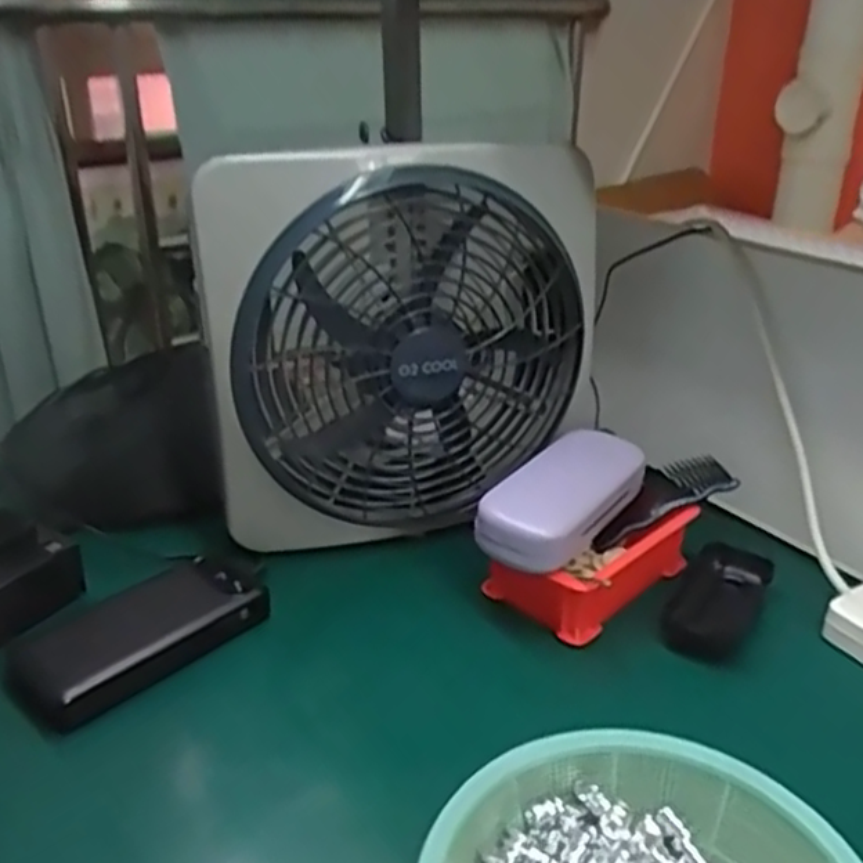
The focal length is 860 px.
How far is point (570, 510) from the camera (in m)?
0.59
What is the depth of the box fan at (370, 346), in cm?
65.1
